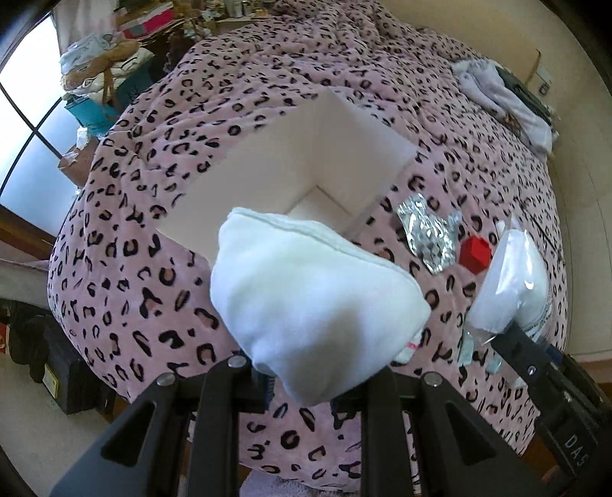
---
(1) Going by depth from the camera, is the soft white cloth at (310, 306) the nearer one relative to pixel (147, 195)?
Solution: Yes.
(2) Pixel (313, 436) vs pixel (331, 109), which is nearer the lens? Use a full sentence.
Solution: Between pixel (313, 436) and pixel (331, 109), the one closer to the camera is pixel (331, 109).
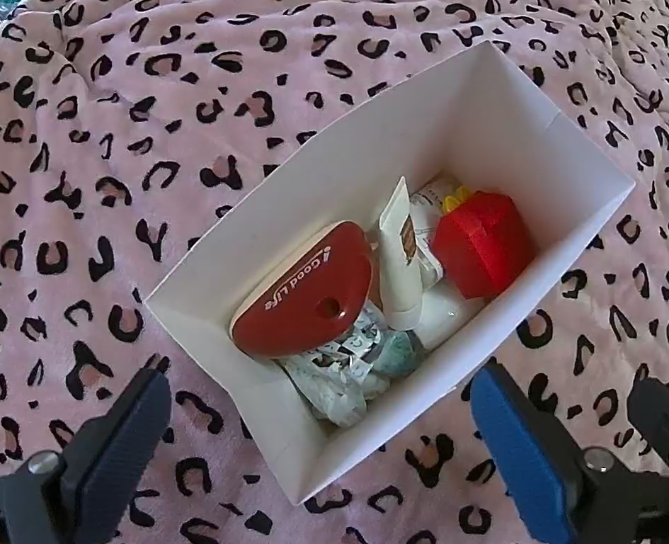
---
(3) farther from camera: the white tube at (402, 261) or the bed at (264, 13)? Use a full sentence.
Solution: Looking at the white tube at (402, 261) and the bed at (264, 13), the one further back is the bed.
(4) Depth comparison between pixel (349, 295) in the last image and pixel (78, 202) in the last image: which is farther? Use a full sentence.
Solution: Ranking pixel (349, 295) in the last image and pixel (78, 202) in the last image by depth, the farther comes out as pixel (78, 202) in the last image.
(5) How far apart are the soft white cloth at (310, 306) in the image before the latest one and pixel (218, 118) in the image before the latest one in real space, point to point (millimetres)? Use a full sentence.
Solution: The soft white cloth at (310, 306) in the image before the latest one and pixel (218, 118) in the image before the latest one sit about 514mm from each other.
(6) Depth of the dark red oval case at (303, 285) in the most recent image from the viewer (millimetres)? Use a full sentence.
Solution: From where the picture was taken, the dark red oval case at (303, 285) in the most recent image is about 227mm away.
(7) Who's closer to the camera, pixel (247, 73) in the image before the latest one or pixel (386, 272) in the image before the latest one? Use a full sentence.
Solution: From the camera's viewpoint, the closer of pixel (247, 73) in the image before the latest one and pixel (386, 272) in the image before the latest one is pixel (386, 272) in the image before the latest one.
